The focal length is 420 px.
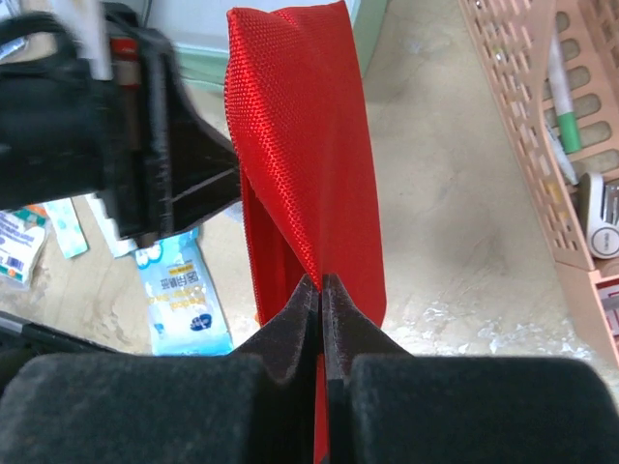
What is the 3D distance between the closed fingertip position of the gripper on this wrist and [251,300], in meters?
0.283

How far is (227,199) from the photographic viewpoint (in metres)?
0.253

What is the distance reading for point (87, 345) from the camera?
48.3 cm

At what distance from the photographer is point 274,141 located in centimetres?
10.9

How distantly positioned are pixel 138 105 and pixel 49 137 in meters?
0.037

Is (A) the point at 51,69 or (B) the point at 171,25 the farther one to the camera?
(B) the point at 171,25

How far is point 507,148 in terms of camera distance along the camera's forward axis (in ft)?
1.140

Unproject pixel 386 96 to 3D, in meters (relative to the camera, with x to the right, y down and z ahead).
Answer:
(0.069, -0.122, 0.377)

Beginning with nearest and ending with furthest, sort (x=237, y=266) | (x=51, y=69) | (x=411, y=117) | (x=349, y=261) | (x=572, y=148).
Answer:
(x=349, y=261)
(x=51, y=69)
(x=572, y=148)
(x=411, y=117)
(x=237, y=266)

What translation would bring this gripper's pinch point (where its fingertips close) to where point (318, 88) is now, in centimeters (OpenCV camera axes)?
(-0.1, -5.9, -2.7)

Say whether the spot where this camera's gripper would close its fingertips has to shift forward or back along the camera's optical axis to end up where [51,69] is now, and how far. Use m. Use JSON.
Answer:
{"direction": "forward", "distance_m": 0.029}

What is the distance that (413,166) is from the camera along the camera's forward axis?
37.1 centimetres

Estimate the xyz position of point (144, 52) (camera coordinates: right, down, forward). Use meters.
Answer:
(-0.066, -0.072, 0.172)

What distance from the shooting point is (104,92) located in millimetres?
166

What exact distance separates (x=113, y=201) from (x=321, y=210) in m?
0.113

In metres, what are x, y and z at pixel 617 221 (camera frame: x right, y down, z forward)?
(0.227, -0.008, 0.298)

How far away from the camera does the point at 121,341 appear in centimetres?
46.9

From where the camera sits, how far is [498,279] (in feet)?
1.151

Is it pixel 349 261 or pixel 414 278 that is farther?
pixel 414 278

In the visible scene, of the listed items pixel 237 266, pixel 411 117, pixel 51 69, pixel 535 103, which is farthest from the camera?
pixel 237 266

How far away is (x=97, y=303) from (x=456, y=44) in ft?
1.494

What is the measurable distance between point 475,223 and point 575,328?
4.58 inches

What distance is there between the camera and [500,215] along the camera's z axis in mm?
350

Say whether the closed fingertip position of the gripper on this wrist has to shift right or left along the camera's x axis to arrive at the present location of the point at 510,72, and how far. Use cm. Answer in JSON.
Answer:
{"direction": "right", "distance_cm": 13.5}

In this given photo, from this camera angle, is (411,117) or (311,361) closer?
(311,361)

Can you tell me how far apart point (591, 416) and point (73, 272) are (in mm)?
544

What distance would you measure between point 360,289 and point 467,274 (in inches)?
8.71
